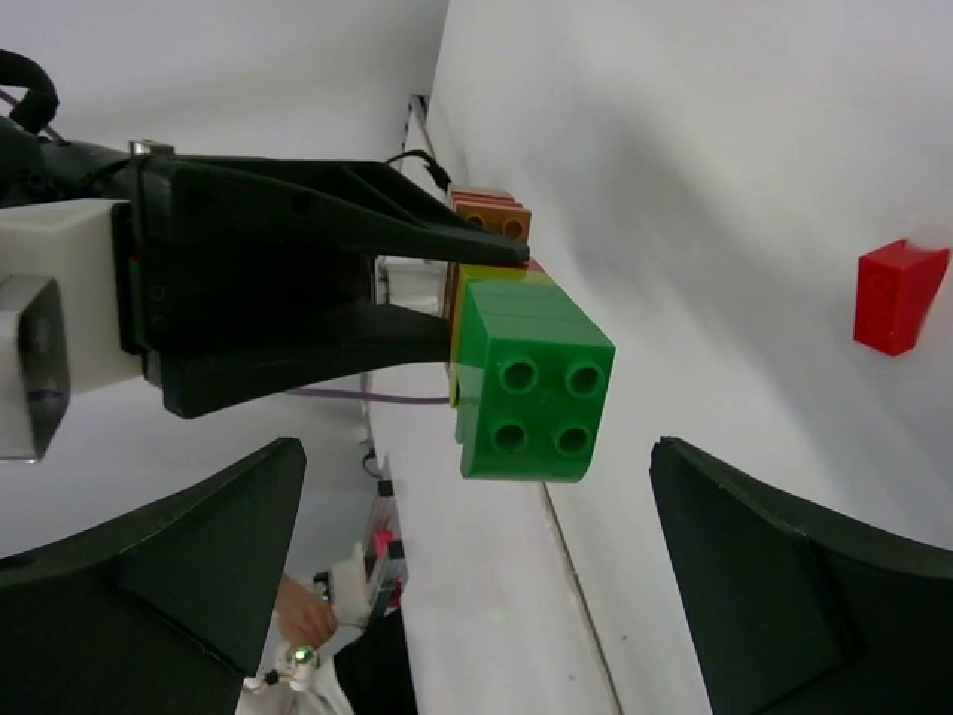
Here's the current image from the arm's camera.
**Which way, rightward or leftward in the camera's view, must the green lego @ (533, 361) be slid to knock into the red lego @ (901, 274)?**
rightward

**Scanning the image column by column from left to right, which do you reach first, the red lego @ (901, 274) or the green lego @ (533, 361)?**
the green lego

